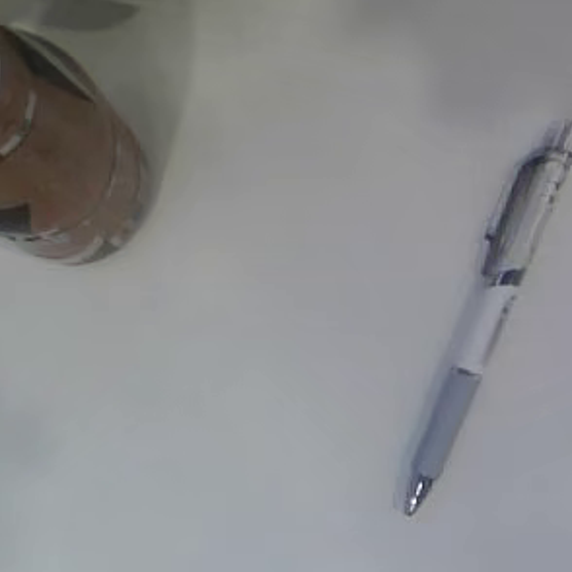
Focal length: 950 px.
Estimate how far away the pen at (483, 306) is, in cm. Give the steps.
Actual span ≈ 13.9 cm
Opposite edges: (409, 485), (561, 123)
Span in pixels = sqrt((561 - 409)^2 + (485 - 123)^2) = 393 px
Distance from the camera = focal length * actual span / span in pixels = 950 * 13.9 / 393 = 33.6 cm
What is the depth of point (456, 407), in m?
0.34
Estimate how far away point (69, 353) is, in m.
0.36
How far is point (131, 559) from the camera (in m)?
0.36
